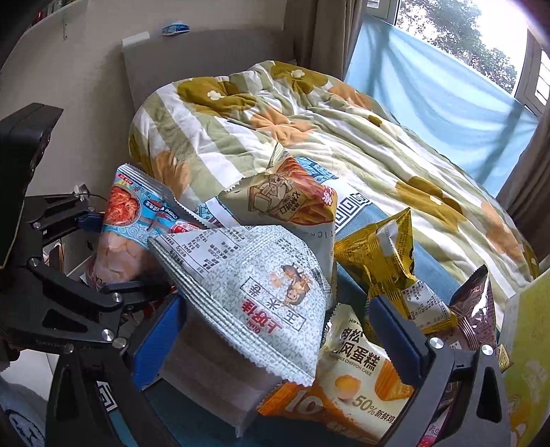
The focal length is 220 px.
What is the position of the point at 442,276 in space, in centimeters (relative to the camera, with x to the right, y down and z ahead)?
(18.7, 5.6, 18.1)

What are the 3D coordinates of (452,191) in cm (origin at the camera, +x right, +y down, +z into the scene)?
(60.8, -11.9, 55.0)

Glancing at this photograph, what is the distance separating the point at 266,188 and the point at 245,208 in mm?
18

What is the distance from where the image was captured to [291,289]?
0.097 metres

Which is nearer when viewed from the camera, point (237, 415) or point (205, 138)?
point (237, 415)

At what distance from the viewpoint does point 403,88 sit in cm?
90.1

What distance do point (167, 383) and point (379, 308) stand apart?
0.150m

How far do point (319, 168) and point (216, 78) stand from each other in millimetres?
745

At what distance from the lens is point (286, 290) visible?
9.6 cm

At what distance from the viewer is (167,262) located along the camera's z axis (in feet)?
0.323

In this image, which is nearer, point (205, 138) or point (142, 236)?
point (142, 236)

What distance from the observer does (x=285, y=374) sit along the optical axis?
67 mm

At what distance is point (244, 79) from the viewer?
0.726m

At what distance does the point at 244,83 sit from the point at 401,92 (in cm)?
89.9

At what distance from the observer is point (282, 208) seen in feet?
0.441

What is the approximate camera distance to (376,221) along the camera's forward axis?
22.7cm
